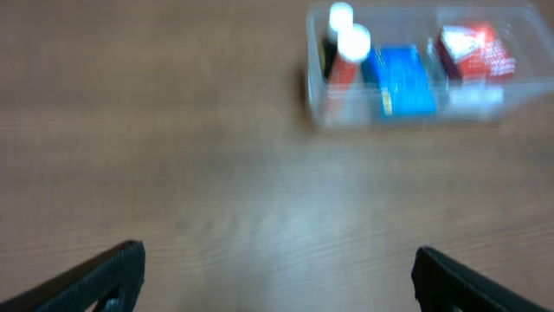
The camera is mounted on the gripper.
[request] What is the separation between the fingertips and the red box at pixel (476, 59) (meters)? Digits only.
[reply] 0.426
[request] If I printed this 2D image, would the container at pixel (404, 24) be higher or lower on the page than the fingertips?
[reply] higher
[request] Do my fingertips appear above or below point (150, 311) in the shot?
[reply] above
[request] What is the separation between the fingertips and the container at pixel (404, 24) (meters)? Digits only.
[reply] 0.413
